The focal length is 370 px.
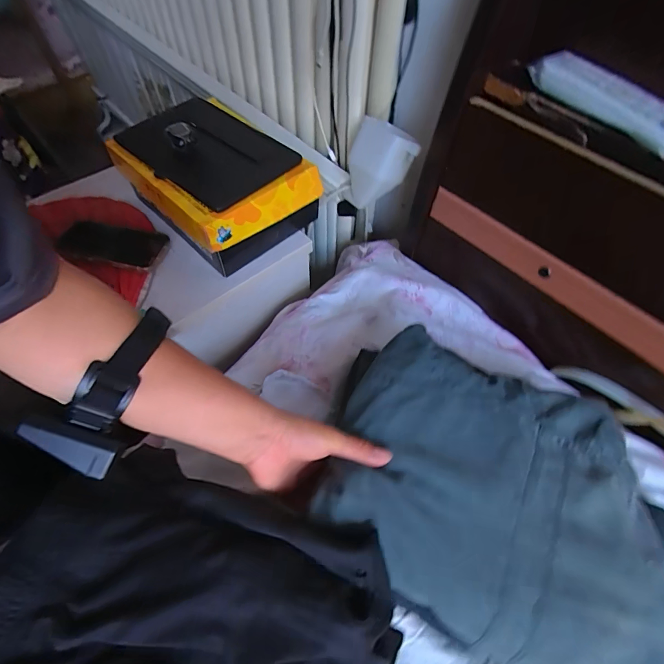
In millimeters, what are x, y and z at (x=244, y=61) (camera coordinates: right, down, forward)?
(-176, -544, 752)

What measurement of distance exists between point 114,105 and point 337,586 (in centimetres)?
184.7

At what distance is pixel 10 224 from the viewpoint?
225 mm

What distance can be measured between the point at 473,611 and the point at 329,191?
2.033 ft

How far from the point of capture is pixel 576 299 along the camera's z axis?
0.503 meters

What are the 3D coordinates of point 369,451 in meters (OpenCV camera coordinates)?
(0.035, 0.110, 0.345)

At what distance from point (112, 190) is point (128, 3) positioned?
0.652 m

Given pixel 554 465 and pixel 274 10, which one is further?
pixel 274 10

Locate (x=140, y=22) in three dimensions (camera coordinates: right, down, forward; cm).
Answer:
(-48.9, -79.1, 95.7)

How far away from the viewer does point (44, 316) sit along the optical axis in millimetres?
264

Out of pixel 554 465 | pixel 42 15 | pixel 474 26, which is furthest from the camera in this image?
pixel 42 15

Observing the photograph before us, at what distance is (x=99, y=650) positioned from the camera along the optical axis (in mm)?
306

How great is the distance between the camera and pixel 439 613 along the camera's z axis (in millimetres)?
313

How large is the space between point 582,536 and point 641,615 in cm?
6.3

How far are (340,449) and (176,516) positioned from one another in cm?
16.4

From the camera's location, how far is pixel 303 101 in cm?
67.3

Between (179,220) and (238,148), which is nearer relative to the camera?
(179,220)

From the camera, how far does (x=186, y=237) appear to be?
2.072 ft

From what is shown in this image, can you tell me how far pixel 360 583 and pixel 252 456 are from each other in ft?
0.434

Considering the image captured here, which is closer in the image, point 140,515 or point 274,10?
point 140,515

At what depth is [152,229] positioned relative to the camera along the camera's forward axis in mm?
639

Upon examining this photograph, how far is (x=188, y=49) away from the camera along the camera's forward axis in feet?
2.834

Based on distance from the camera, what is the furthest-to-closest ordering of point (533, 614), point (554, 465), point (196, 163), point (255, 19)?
point (255, 19), point (196, 163), point (554, 465), point (533, 614)
